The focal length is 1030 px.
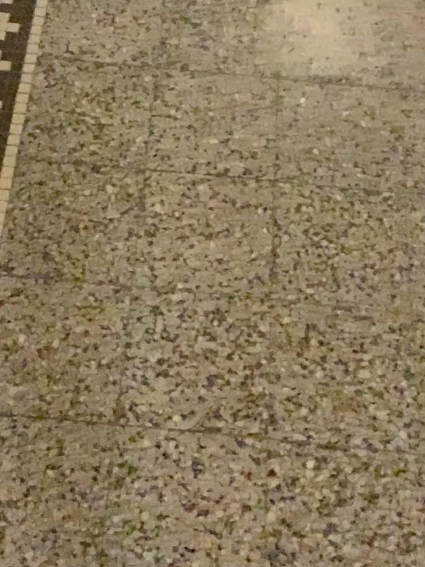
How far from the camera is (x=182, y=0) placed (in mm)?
1735

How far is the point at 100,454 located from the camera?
138 centimetres

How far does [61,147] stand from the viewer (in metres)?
1.58

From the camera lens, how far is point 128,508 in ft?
4.42

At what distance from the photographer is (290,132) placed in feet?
5.33

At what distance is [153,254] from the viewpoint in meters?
1.51

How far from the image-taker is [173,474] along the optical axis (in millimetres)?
1370

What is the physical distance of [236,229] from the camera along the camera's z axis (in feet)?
5.05

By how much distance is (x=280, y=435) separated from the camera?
4.61 ft

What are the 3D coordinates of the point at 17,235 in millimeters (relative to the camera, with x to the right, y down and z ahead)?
(-287, -71, 1512)

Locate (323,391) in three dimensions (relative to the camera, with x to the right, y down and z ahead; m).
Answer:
(0.15, 0.14, 1.44)
